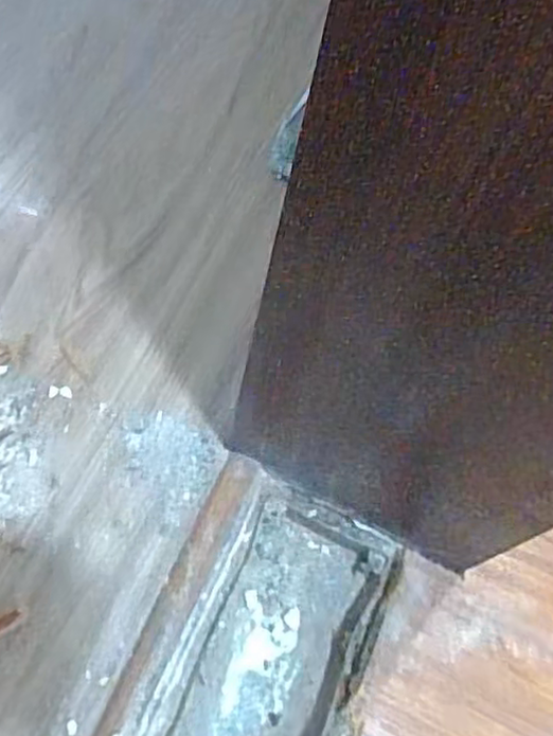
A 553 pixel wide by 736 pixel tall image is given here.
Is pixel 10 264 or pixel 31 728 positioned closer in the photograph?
pixel 31 728

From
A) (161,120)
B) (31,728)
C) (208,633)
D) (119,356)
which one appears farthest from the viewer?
(161,120)

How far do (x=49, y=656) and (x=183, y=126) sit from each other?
1.661ft

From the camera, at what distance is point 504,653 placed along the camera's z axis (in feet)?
1.86

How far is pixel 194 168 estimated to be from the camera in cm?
71.9

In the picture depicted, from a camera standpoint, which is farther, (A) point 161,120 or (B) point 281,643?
(A) point 161,120

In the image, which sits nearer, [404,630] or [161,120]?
[404,630]

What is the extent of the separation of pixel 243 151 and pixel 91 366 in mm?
271

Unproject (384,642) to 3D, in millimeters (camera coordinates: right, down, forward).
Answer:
(75, 195, 563)

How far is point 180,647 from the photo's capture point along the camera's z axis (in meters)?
0.54

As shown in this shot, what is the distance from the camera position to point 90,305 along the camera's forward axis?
65.0 cm

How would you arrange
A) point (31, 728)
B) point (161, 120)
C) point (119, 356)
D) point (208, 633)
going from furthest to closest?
1. point (161, 120)
2. point (119, 356)
3. point (208, 633)
4. point (31, 728)

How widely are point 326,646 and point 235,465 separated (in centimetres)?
15.2

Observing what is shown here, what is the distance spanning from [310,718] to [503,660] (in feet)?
0.48

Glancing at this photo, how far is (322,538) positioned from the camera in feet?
2.07

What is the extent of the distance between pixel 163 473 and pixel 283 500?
0.10 meters

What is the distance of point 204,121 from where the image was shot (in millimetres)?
737

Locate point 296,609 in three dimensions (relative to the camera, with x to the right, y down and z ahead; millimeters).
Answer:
(13, 188, 606)

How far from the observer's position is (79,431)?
0.60 m

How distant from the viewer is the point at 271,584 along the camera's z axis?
0.61 meters

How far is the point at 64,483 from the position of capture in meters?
0.58

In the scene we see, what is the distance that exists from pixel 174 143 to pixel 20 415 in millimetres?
325

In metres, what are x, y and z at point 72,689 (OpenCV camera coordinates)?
(-0.143, 0.221, 0.525)
